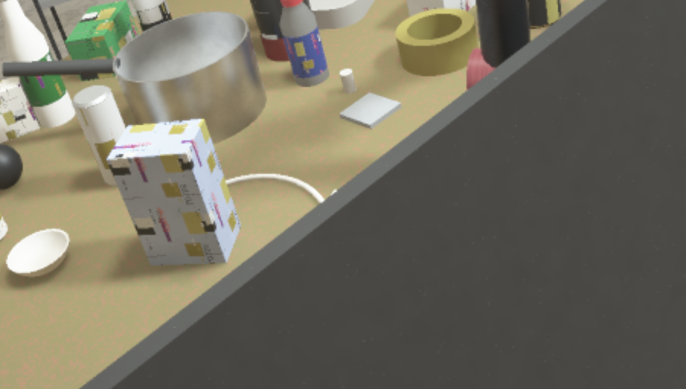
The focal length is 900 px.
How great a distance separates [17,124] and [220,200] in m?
0.53

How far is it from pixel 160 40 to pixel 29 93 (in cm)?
22.4

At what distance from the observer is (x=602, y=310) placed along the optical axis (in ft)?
3.60

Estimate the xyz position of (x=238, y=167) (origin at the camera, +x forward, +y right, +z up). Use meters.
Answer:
(1.170, -0.136, 0.036)

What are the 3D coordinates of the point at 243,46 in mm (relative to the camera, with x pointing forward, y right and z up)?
(1207, -135, 201)

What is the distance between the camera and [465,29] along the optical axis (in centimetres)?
123.5

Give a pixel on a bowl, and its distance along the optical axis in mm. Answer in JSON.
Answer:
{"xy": [38, 252], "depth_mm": 1099}

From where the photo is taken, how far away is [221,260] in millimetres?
1014

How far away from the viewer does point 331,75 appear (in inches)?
51.75

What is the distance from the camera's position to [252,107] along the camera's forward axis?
1247mm

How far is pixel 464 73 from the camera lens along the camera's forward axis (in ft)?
4.06

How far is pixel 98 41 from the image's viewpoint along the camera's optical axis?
1.44 metres

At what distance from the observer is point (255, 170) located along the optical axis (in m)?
1.16
